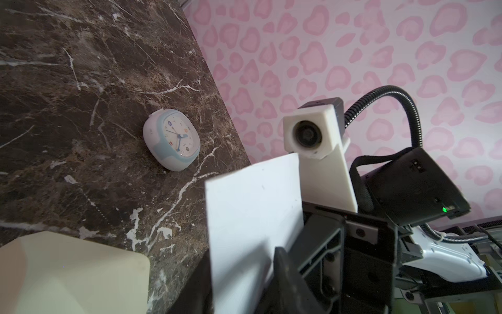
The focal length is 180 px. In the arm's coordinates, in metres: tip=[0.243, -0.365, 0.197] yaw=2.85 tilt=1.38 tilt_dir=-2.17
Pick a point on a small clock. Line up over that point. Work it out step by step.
Small clock: at (170, 133)
Where the gripper would land: (74, 291)
Error right in the image: about 0.010 m
Error up in the image: about 0.201 m
Image right, in the arm's axes = (cos(yaw), sin(yaw)) = (cos(2.85), sin(2.85)) = (-0.958, 0.287)
Image up, in the arm's axes = (-sin(yaw), cos(yaw)) = (-0.287, -0.958)
Move = error right * image right + error up * image up = 0.010 * (-0.958, 0.287) + 0.201 * (-0.287, -0.958) = (-0.067, -0.190) m
Goal = tip + move = (0.243, -0.365) + (-0.067, -0.190) = (0.176, -0.555) m
Length of the move = sqrt((-0.067)^2 + (-0.190)^2) = 0.201 m
Lined up before the move (within 0.02 m)? 0.201 >= 0.02, so no
